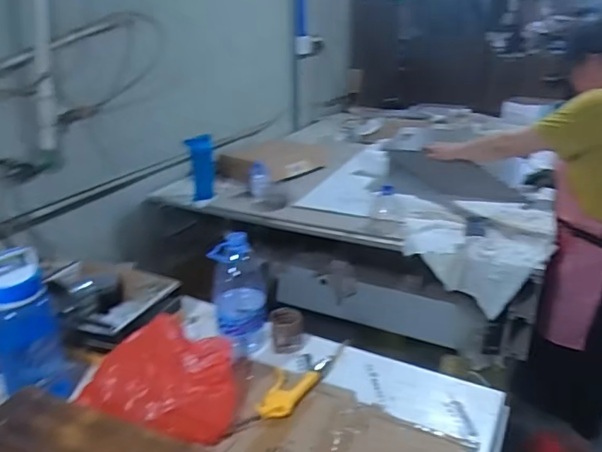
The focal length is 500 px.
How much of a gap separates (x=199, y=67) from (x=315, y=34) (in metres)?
0.947

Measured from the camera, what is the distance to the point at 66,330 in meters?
0.978

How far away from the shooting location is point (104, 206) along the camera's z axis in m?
1.626

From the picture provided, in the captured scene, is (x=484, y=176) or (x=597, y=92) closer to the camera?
(x=597, y=92)

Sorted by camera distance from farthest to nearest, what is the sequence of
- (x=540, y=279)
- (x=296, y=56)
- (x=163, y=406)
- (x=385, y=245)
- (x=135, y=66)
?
1. (x=296, y=56)
2. (x=135, y=66)
3. (x=385, y=245)
4. (x=540, y=279)
5. (x=163, y=406)

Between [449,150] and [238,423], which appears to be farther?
[449,150]

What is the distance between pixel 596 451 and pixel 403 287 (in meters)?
0.798

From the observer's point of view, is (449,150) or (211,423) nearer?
(211,423)

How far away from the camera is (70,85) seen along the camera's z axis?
1.444m

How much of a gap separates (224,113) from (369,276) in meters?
0.930

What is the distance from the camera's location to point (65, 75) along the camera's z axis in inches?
56.16

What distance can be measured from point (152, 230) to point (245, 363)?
983 millimetres

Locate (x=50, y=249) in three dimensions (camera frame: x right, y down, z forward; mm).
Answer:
(-729, 69, 1453)

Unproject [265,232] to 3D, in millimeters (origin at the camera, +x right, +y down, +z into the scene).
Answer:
(-154, 29, 2146)

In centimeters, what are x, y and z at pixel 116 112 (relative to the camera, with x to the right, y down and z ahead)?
(-59.3, -36.3, 160.2)

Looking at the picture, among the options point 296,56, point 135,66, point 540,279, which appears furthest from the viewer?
point 296,56

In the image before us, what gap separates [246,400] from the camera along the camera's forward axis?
882 millimetres

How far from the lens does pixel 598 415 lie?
1553 millimetres

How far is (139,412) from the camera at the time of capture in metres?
0.771

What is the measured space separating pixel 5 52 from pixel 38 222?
1.494ft

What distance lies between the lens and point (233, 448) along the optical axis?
784mm

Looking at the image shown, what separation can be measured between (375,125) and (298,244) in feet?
2.563

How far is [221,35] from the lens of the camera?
203.1 cm
